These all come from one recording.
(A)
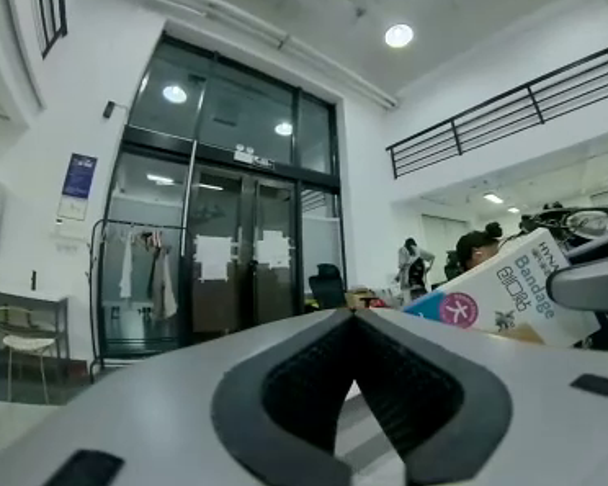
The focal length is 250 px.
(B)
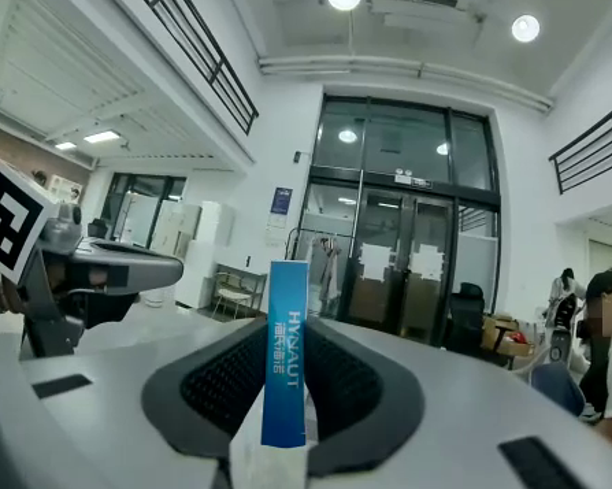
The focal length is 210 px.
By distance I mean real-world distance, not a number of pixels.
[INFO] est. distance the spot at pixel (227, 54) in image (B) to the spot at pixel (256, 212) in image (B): 9ft
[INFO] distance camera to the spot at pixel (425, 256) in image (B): 10ft
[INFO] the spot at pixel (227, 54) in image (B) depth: 8ft
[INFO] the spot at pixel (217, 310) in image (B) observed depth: 10ft
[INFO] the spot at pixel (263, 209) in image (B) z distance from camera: 11ft
